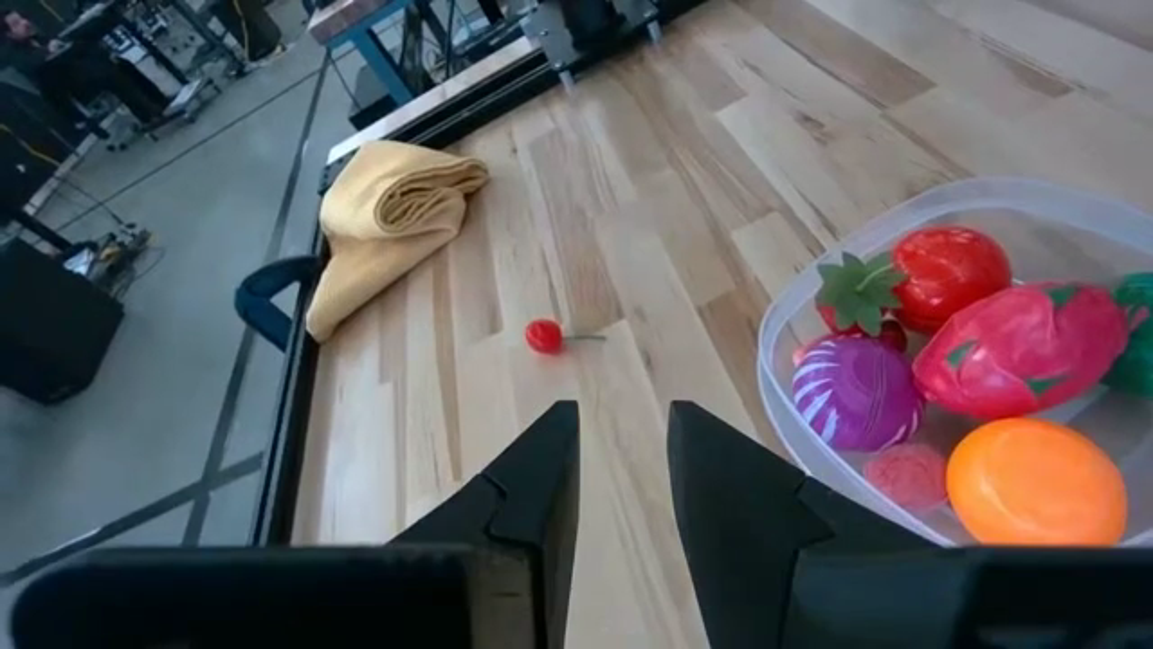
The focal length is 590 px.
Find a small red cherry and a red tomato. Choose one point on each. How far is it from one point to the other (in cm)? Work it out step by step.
Small red cherry: at (543, 332), depth ≈ 38.9 cm
Red tomato: at (950, 260), depth ≈ 25.7 cm
Gap across the image ≈ 19.2 cm
Depth gap = 38.9 - 25.7 = 13.2 cm
Distance = √(gap across the image² + depth gap²) = √(19.2² + 13.2²) = 23.3 cm
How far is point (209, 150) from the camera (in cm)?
426.7
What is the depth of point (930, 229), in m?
0.27
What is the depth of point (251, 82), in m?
4.90
